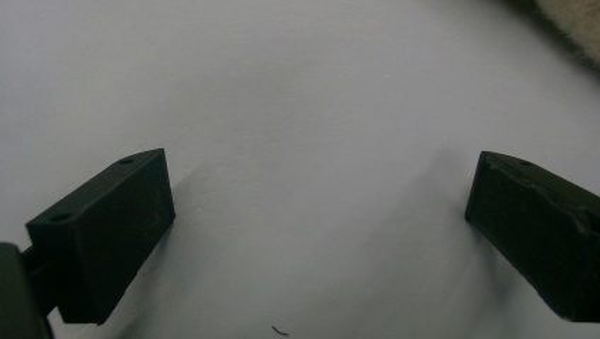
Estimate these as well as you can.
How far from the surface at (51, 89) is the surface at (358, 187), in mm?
Around 119 millimeters, point to point.

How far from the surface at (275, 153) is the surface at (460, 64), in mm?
Around 86 millimeters, point to point.

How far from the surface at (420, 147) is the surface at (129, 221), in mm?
Around 93 millimeters, point to point.

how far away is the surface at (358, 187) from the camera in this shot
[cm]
10.2 centimeters, roughly.

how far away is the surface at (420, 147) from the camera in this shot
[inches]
Its depth is about 4.3 inches.

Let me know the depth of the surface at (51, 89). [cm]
Its depth is about 11.4 centimeters.

